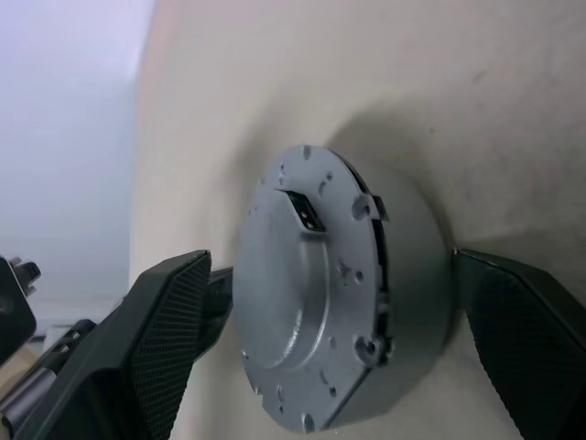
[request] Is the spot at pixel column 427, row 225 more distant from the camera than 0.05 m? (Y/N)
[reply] Y
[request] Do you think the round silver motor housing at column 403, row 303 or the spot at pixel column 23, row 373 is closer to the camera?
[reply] Looks like the round silver motor housing at column 403, row 303.
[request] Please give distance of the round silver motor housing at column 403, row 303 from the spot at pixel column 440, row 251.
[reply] It's about 0.018 m.
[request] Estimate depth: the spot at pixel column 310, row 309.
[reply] Close to 0.092 m.
